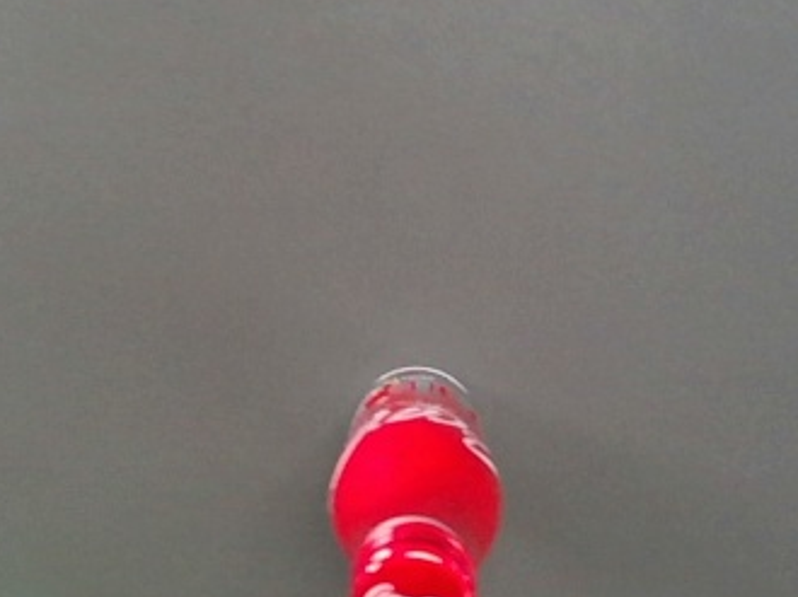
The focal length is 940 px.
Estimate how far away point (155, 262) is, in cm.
39.0
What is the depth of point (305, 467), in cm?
39.4
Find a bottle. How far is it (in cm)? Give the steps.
Location: (414, 484)
Endpoints: (332, 513), (499, 513)
Apparent size = 499 - 332 = 167 px
True size: about 4.9 cm
Depth = focal length * true size / apparent size = 940 * 4.9 / 167 = 27.6 cm
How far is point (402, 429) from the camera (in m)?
0.28
